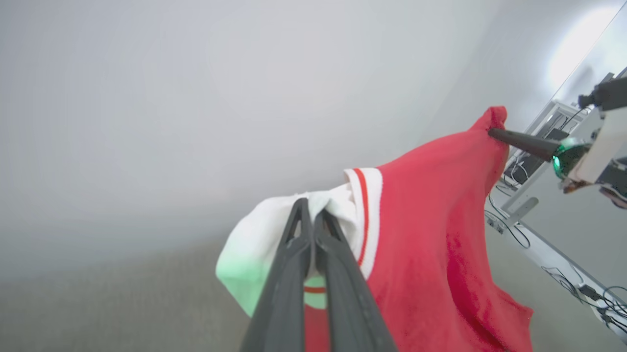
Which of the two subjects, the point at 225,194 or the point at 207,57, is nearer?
the point at 207,57

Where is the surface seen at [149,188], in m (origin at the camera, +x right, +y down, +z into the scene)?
(-0.267, 0.038, 0.382)

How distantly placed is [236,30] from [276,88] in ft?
0.33

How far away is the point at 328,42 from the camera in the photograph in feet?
1.21

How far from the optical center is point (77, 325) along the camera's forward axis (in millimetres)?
180

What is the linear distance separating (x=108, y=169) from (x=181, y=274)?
214 millimetres

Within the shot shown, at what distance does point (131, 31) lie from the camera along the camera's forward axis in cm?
26.2

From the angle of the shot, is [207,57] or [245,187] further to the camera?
[245,187]

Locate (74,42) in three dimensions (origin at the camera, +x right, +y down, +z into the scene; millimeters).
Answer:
(-260, -132, 245)

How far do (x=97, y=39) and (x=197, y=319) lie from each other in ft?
1.02

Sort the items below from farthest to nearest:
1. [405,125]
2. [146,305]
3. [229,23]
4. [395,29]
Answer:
[405,125], [395,29], [229,23], [146,305]

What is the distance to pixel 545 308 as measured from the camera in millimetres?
394

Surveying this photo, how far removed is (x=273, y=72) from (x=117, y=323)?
0.34 meters

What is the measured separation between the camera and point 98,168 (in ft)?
1.09

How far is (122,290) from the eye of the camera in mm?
214

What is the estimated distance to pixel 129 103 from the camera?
303mm

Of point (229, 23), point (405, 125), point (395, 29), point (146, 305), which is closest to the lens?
point (146, 305)

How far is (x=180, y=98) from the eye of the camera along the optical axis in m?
0.33

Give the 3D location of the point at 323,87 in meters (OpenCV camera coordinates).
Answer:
(0.014, -0.134, 0.416)

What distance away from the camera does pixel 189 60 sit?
1.004 feet

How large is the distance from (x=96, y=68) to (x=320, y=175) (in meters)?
0.41

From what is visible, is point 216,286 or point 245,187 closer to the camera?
point 216,286

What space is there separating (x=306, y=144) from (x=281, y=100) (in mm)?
111
